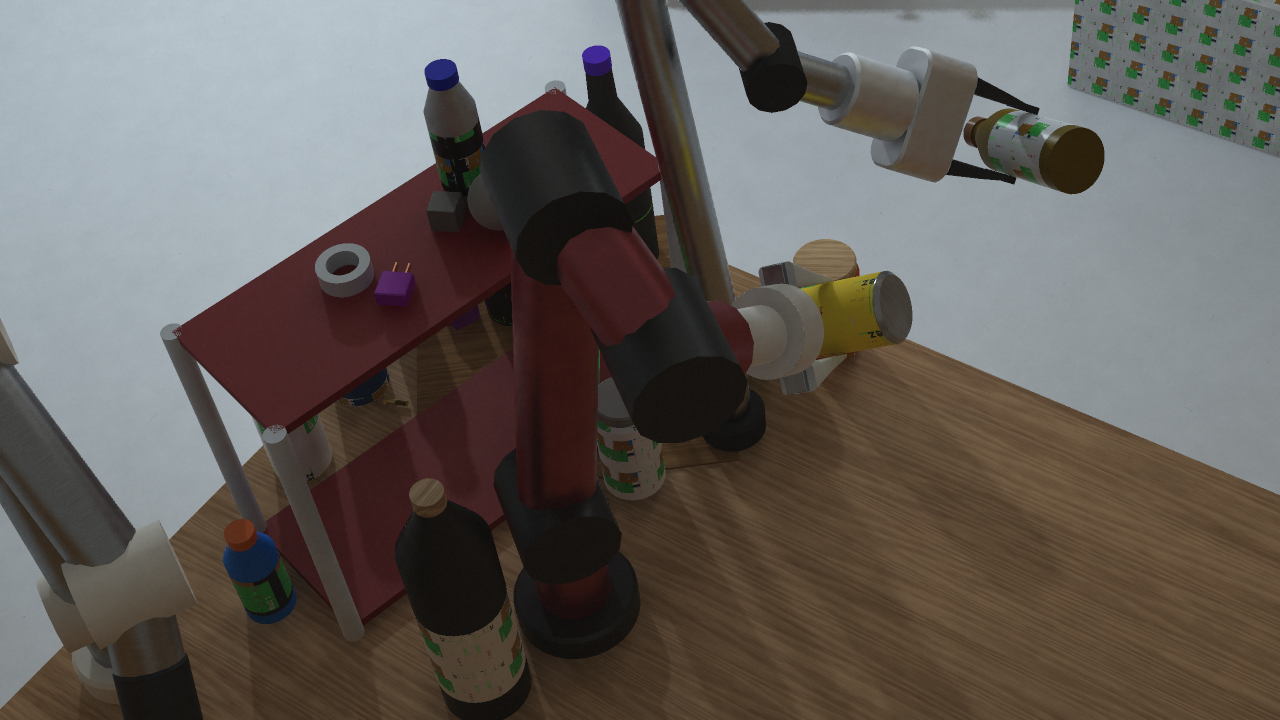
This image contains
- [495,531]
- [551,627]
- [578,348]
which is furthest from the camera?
[495,531]

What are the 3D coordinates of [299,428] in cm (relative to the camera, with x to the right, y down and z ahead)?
(-35.7, 7.2, 192.3)

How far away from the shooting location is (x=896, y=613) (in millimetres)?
1799

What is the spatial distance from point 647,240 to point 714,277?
0.35 meters

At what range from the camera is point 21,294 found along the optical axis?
3.40 m

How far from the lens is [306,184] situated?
3525mm

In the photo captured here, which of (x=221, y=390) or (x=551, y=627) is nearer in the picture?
(x=551, y=627)

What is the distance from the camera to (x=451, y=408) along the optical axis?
2.02 metres

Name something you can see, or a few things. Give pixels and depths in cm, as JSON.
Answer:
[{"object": "bottle", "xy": [1038, 149], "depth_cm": 165.6}]

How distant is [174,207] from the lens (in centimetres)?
352.1

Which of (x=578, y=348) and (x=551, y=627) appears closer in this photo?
(x=578, y=348)

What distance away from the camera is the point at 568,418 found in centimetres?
157.8

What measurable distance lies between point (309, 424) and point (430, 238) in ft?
0.97

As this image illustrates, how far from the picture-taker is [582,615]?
5.872ft

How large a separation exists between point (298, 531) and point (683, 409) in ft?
2.17

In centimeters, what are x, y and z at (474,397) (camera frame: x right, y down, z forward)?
(-18.3, 4.1, 202.6)

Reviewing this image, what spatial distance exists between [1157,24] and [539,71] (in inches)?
47.15

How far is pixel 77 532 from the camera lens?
1.49 m
